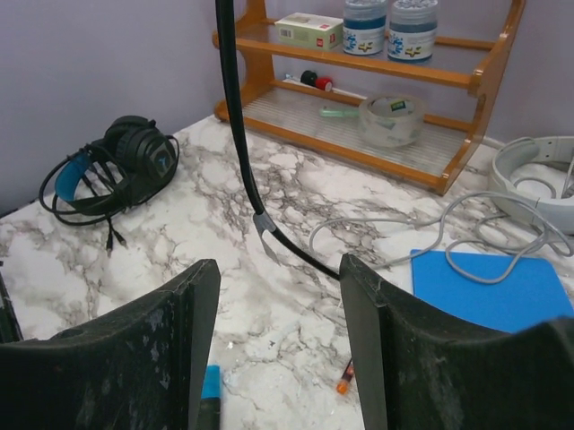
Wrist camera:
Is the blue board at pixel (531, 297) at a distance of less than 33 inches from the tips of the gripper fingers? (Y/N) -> Y.
